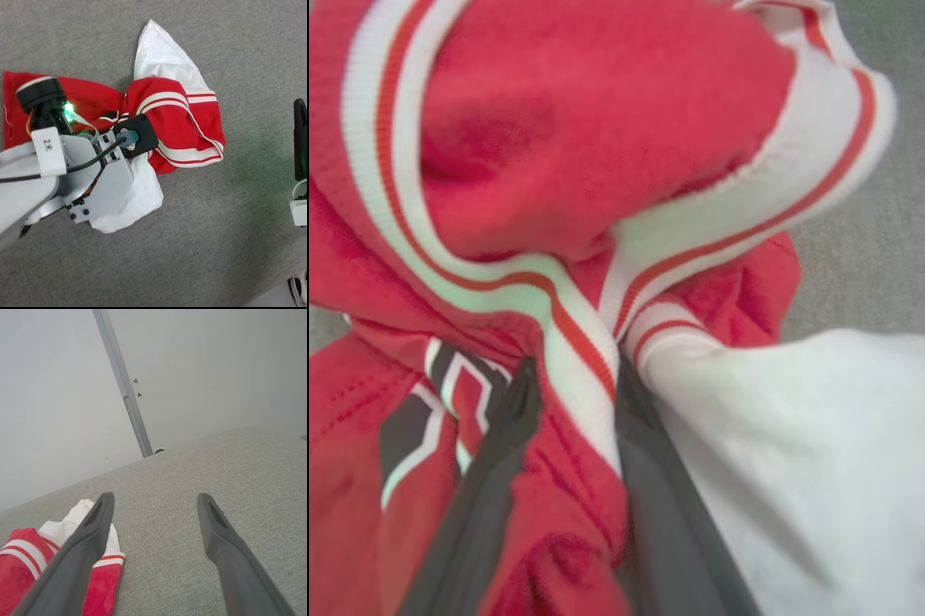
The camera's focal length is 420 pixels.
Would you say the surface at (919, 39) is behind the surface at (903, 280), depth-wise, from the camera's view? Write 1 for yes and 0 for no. 1
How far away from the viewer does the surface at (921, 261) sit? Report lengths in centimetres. 11.8
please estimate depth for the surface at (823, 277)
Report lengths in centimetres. 11.9
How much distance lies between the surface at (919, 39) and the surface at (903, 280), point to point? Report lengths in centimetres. 9.0
